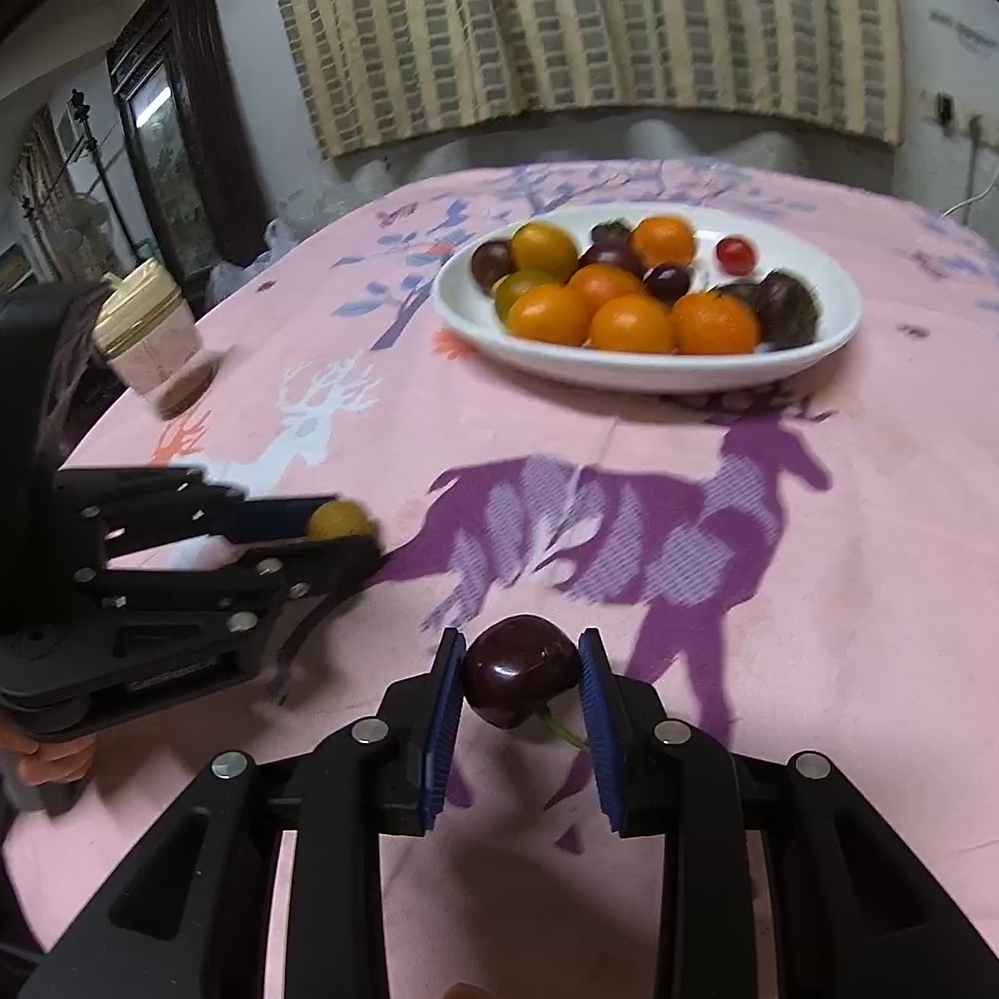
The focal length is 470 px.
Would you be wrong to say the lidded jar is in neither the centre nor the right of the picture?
no
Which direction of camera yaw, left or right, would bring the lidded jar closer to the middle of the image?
left
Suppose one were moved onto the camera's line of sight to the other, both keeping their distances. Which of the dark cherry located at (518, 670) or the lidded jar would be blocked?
the lidded jar
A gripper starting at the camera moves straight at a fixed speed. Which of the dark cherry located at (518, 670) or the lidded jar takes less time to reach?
the dark cherry
